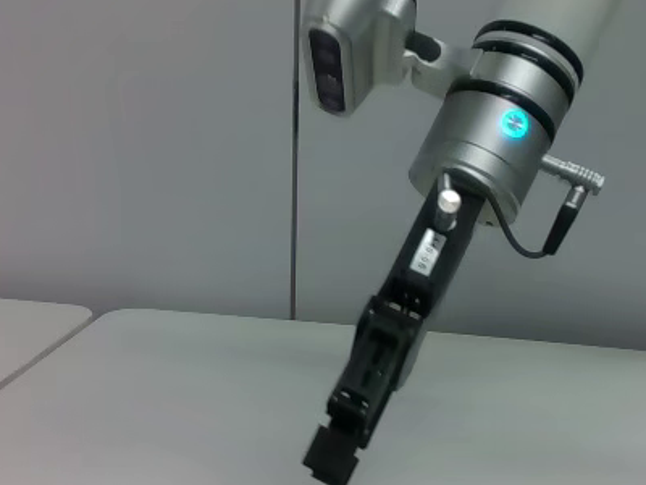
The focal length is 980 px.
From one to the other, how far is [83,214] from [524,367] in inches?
15.20

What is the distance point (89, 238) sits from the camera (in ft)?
2.757

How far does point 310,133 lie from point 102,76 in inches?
6.88

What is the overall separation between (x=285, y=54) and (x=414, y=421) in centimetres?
31.3

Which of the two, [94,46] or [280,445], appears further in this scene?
[94,46]

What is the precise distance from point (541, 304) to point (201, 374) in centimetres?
28.7

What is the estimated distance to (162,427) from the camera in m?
0.611

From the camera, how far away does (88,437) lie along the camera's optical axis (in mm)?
594

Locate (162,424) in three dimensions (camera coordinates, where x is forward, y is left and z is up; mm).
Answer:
(616, 101, -114)

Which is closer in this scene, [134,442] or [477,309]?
[134,442]

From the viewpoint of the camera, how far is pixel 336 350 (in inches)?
29.52

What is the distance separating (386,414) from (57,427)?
0.682 ft

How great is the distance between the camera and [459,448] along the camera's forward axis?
592 millimetres

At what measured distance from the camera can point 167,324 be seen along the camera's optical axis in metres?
0.795

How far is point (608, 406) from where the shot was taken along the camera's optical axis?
2.166ft

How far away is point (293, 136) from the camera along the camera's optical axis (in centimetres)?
79.3

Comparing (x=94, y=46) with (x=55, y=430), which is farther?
(x=94, y=46)

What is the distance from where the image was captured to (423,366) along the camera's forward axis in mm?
726

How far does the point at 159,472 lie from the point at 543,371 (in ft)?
1.005

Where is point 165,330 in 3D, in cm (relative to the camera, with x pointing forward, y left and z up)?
(78.2, 12.5, -7.0)

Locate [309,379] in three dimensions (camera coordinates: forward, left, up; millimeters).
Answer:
(694, 10, -97)
